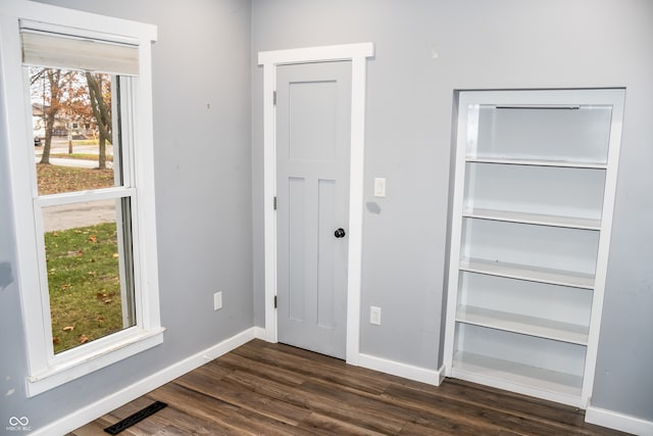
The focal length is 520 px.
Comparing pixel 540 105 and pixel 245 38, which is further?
pixel 245 38

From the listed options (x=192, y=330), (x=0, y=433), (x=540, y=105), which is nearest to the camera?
(x=0, y=433)

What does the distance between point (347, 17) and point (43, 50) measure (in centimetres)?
174

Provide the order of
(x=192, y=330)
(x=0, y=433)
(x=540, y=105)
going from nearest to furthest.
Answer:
(x=0, y=433) < (x=540, y=105) < (x=192, y=330)

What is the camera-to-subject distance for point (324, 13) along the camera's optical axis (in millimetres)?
3326

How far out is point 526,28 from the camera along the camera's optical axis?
2766mm

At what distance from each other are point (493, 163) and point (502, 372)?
1.33m

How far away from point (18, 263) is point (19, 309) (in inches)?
8.7

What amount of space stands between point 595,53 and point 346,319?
2.17 m

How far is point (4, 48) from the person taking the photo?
226cm

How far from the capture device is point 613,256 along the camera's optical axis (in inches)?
107

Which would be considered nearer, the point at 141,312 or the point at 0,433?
the point at 0,433

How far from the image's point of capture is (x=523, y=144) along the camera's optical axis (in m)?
3.20

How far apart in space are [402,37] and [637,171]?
1477 millimetres

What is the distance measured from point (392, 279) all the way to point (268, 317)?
1068 mm

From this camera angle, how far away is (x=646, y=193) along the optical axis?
260 cm

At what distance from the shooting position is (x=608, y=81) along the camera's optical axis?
2623mm

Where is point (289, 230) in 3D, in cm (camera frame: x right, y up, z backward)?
(-27, -9, -373)

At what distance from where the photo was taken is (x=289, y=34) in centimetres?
349

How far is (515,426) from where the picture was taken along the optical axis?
286cm

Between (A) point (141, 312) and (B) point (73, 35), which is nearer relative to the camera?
(B) point (73, 35)

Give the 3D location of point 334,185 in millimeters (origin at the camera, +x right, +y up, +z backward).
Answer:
(51, 219, -3490)

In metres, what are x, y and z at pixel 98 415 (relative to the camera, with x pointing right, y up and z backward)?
(-1.25, -1.08, -2.85)
